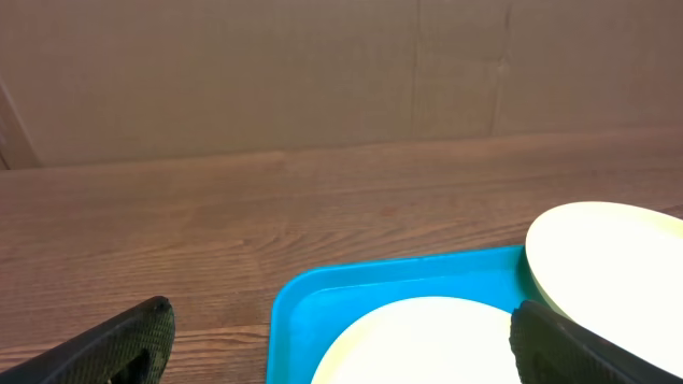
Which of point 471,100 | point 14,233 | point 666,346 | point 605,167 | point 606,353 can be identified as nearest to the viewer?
point 606,353

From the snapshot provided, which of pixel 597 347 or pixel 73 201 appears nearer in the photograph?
pixel 597 347

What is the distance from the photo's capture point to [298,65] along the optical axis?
565 millimetres

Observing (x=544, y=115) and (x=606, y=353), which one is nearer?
(x=606, y=353)

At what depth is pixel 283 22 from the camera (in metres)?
0.535

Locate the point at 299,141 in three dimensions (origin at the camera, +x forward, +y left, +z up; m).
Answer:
(0.627, 0.075, 0.090)

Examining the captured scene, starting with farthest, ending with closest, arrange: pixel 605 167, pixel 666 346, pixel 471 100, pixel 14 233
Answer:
pixel 471 100 → pixel 605 167 → pixel 14 233 → pixel 666 346

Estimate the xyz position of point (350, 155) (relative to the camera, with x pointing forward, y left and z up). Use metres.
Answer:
(0.588, -0.015, 0.061)

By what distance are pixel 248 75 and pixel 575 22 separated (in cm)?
53.6

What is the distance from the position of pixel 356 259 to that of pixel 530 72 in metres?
0.469

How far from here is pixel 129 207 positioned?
0.475 meters

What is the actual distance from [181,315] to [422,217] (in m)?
0.277

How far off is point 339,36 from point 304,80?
0.088 m

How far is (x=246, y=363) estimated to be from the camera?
26.6 cm

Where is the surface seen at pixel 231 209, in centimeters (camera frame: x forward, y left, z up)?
(46.0, 14.4, -2.3)

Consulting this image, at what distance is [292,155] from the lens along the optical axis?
599 mm

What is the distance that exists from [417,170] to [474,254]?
0.214 metres

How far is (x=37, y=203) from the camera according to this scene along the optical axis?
0.496 meters

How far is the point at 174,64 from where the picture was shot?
55.6 cm

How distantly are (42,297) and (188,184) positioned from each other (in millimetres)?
229

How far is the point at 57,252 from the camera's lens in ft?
1.303

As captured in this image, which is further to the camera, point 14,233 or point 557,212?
point 14,233

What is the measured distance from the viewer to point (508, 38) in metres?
0.561
